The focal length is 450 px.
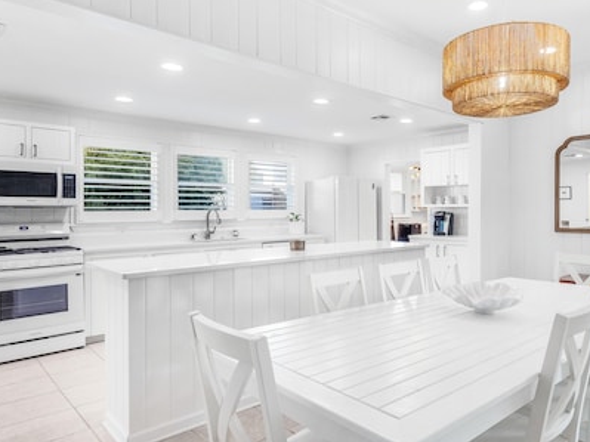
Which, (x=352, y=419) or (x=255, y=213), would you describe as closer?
(x=352, y=419)

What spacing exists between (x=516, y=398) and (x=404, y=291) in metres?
1.51

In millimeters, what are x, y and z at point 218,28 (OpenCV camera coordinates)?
(-407, -1049, 2529)

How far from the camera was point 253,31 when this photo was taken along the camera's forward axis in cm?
267

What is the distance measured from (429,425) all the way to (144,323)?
6.21 ft

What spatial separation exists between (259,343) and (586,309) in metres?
1.01

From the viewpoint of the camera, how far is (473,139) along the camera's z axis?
4.44 metres

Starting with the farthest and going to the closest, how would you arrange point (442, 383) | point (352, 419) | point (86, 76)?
point (86, 76) > point (442, 383) > point (352, 419)

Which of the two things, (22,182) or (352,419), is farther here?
(22,182)

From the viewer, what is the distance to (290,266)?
3199mm

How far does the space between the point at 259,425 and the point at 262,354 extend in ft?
6.07

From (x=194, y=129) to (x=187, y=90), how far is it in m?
1.68

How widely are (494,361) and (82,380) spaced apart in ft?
10.6

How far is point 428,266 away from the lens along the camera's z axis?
304cm

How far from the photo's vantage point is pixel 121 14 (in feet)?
7.29

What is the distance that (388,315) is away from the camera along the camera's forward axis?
2.20 meters

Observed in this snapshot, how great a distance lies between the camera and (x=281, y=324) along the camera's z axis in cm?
209

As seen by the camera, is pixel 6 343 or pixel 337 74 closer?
pixel 337 74

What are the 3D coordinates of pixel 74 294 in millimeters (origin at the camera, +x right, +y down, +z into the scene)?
(-2053, 697, 4574)

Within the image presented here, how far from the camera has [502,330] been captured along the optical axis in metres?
1.90

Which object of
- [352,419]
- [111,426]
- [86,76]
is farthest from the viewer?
[86,76]

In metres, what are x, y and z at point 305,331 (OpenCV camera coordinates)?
(0.05, 0.47, 1.95)

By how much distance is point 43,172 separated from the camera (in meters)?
4.76
